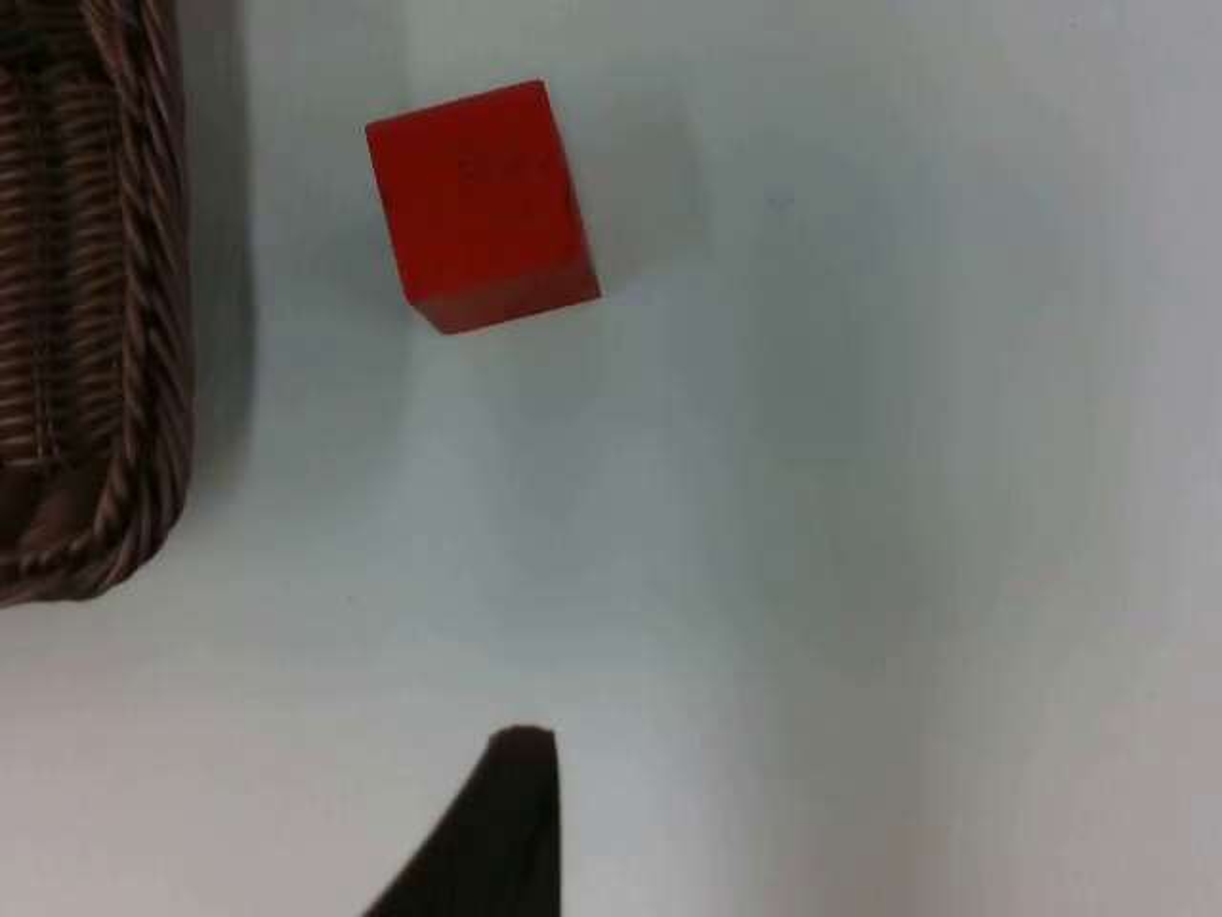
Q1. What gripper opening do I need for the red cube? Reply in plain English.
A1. Just about 0.049 m.

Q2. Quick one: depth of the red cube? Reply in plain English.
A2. The red cube sits about 0.303 m away.

